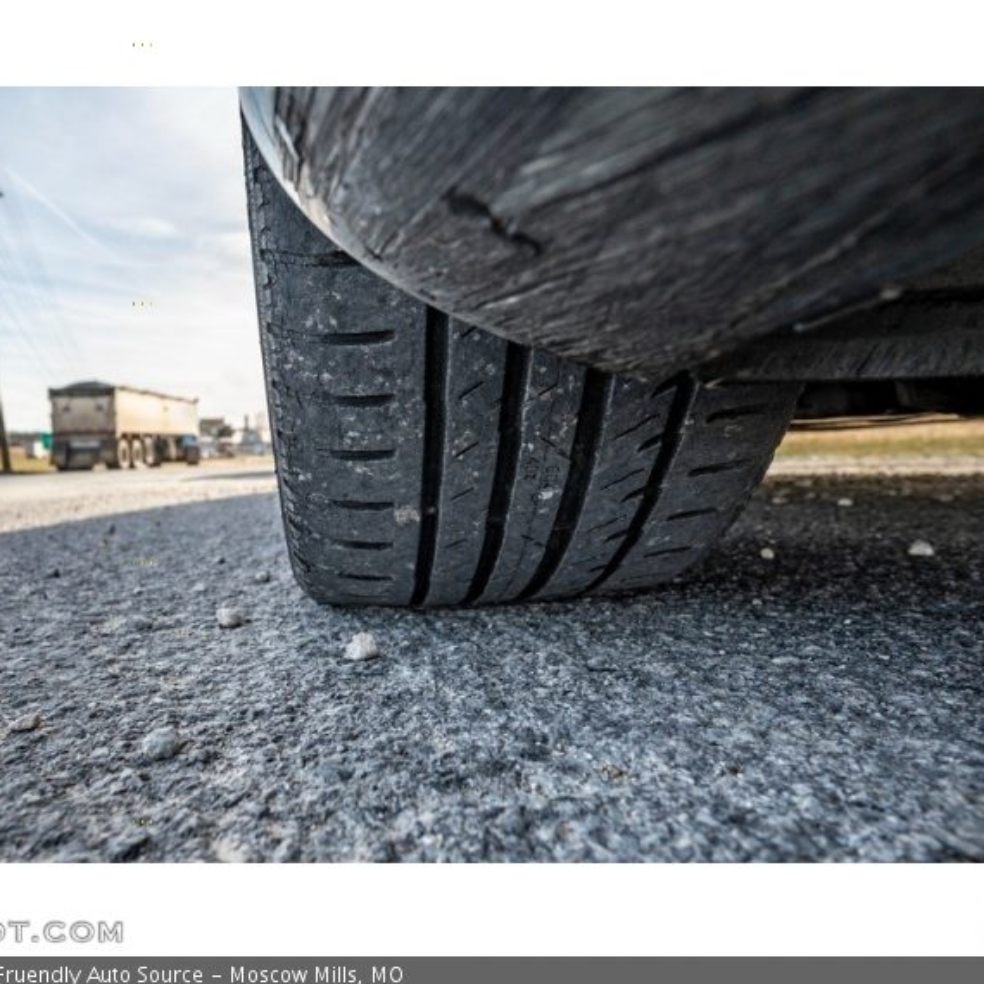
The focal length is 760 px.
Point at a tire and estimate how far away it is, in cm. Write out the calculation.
Pixel: (479, 444)
Endpoints: (266, 372), (722, 527)
Size in pixels = √((722 − 266)² + (527 − 372)²) = 482 px
Real size ≈ 25.0 cm
Depth = focal length × real size ÷ size in pixels = 760 × 25.0 ÷ 482 = 39.4 cm
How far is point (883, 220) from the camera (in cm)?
20.1
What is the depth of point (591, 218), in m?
0.212
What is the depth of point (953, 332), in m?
0.272
